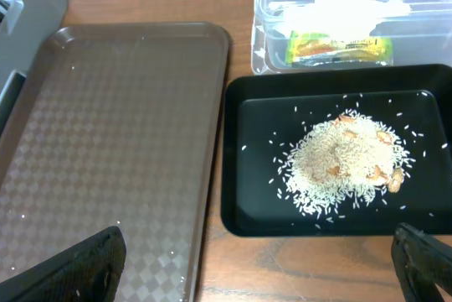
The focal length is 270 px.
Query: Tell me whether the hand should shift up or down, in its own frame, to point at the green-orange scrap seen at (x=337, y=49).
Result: up
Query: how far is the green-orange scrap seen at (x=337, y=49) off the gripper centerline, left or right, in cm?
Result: 10.4 to the right
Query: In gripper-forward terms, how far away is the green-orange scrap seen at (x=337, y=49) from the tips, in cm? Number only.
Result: 29.0
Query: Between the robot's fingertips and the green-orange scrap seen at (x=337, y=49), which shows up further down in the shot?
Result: the robot's fingertips
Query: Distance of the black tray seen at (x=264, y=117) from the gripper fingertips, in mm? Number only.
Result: 267
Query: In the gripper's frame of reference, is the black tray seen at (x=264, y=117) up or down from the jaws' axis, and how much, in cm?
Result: 3.7 down
